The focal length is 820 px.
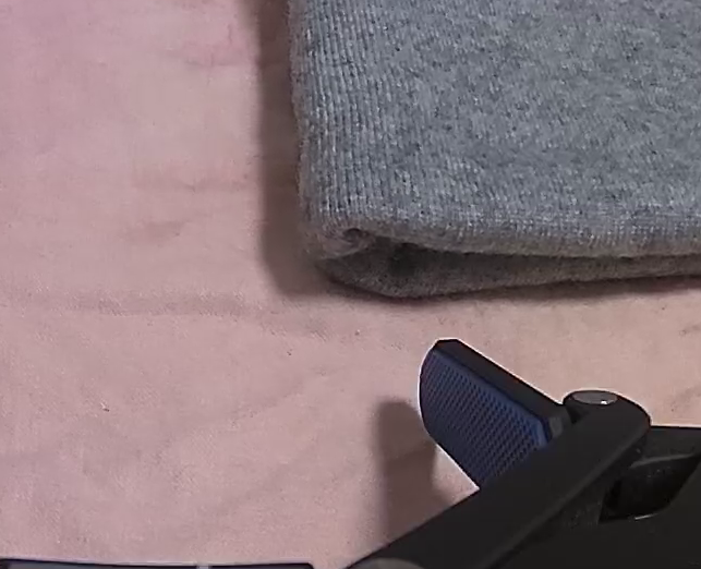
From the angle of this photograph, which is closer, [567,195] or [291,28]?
[567,195]

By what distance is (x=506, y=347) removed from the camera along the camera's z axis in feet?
0.595

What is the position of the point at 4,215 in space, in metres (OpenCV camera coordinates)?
(-0.083, -0.016, 0.184)

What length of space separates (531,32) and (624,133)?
44 millimetres

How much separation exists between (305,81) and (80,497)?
0.107m

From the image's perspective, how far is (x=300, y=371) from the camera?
169 mm

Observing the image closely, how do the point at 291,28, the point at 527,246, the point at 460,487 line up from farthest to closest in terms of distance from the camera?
1. the point at 291,28
2. the point at 527,246
3. the point at 460,487

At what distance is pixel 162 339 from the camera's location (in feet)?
0.555

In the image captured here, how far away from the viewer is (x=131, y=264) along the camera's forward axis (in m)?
0.181

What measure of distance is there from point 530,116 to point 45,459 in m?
0.141

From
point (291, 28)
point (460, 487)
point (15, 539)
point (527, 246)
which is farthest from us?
point (291, 28)

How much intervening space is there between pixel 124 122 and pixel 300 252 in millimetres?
65

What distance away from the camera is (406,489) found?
0.155m

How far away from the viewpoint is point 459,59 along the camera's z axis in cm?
20.6

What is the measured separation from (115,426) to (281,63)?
0.130 m

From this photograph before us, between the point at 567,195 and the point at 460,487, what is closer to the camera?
the point at 460,487

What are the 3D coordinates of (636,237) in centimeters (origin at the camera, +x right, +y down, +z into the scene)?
(6.7, -0.9, 18.2)

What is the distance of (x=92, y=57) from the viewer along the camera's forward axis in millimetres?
231

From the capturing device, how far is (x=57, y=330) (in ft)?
0.544

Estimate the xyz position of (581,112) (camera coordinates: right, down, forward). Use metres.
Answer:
(0.062, -0.042, 0.205)

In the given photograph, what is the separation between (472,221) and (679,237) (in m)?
0.056

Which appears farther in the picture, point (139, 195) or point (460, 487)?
point (139, 195)

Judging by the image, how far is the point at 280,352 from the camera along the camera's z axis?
0.171m
